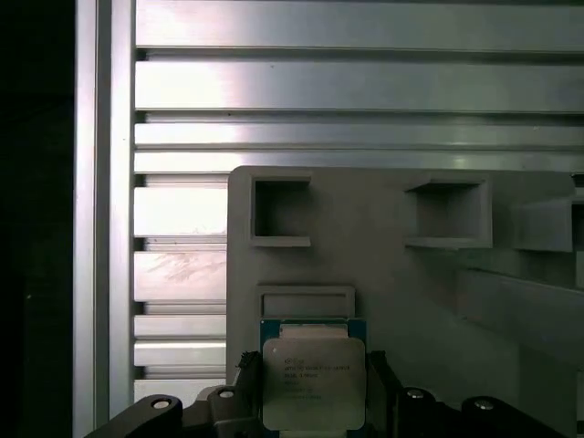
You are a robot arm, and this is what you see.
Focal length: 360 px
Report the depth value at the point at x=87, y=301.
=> approximately 22.2 centimeters
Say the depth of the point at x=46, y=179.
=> approximately 104.7 centimeters
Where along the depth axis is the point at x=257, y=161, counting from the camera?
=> approximately 22.8 centimeters
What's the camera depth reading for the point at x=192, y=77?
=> approximately 22.7 centimeters
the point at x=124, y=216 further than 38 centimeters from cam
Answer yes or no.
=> no
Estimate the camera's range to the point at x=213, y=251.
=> approximately 22.6 centimeters
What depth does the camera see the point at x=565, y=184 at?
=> approximately 22.7 centimeters
